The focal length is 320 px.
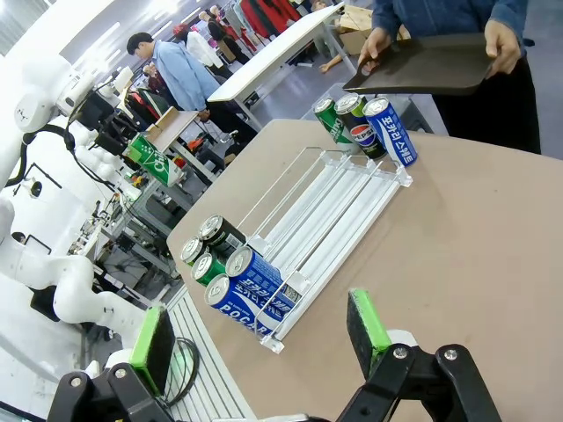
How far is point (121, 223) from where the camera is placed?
2.417 metres

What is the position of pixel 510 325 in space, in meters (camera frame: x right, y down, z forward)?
(0.270, 0.126, 0.293)

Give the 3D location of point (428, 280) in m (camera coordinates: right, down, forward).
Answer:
(0.204, 0.085, 0.407)

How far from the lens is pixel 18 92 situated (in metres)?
0.467

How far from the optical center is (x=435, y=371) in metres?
0.090

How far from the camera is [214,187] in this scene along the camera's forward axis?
3.550 ft

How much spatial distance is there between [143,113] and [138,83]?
3.779 ft

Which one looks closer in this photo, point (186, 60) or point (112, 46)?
point (186, 60)

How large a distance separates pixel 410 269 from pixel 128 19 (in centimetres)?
480.5

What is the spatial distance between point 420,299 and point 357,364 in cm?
12.4

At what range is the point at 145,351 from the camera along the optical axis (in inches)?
3.86

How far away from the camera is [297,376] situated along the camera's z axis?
442 millimetres

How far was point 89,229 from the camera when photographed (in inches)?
97.62

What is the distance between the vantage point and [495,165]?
433mm

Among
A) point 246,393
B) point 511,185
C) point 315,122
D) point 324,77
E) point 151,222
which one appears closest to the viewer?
point 511,185

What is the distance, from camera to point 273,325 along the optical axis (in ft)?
1.629

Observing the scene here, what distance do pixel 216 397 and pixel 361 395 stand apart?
2.452ft

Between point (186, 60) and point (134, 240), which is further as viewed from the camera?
point (134, 240)

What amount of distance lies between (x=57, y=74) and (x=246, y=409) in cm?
81.4

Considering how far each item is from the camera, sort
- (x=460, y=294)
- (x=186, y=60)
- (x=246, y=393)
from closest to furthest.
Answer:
(x=460, y=294) → (x=246, y=393) → (x=186, y=60)

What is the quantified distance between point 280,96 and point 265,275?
375.7 cm

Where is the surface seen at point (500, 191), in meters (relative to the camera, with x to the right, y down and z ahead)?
(0.331, -0.042, 0.404)

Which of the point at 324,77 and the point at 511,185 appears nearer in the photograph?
the point at 511,185
